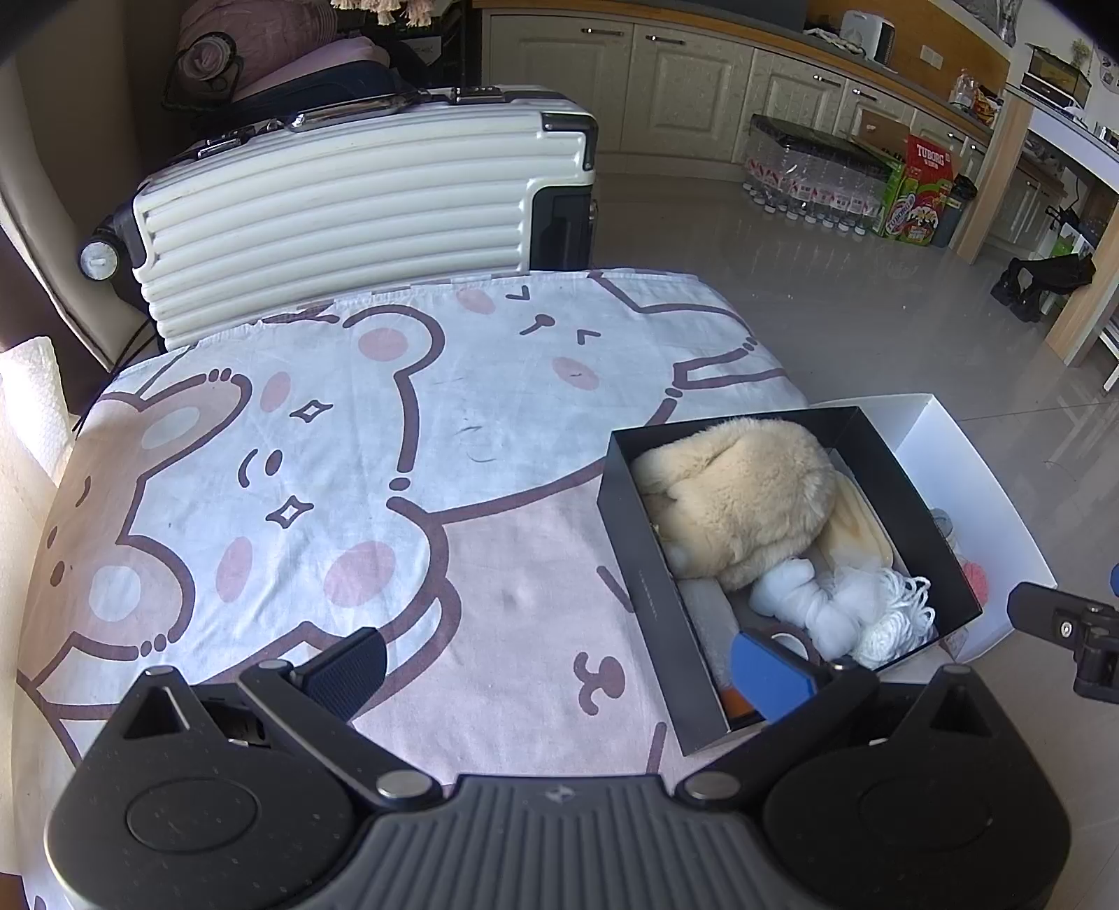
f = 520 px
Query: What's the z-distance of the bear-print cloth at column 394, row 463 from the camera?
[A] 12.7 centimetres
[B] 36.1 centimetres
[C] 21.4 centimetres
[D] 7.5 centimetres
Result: B
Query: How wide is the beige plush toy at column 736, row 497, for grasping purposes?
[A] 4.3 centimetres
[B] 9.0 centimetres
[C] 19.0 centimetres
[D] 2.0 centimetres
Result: B
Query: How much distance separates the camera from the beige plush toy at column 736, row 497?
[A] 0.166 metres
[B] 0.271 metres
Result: B
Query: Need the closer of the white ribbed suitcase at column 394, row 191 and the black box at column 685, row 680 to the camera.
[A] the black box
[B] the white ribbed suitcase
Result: A
